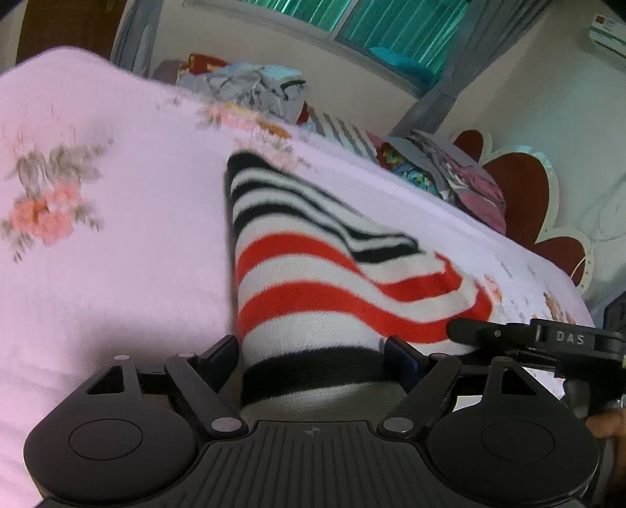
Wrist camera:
nearer the camera? the spot at pixel [192, 270] or the spot at pixel [407, 108]
the spot at pixel [192, 270]
Tell me how far into the scene the spot at pixel [205, 430] sits, measured from the camera. In millimeters, please.
59 mm
Does the spot at pixel [180, 101] appear closer to the camera than the spot at pixel [471, 73] in this picture?
yes
350 mm: is the spot at pixel [243, 185] farther than that from the camera?
no
Let me know the depth of the spot at pixel [476, 49]. In millimeters, please.
1277 mm
distance from the spot at pixel [471, 73] to the spot at pixel [192, 270]? In millimeters, please.
2183 mm
